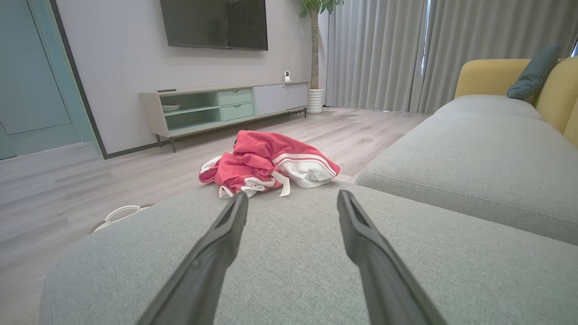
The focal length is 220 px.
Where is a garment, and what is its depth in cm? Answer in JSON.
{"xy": [266, 163], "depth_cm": 40.5}
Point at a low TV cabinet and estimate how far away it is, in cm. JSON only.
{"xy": [225, 105], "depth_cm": 223.1}
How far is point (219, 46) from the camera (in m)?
2.285
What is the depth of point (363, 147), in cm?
185.0
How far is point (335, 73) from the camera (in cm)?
384.6
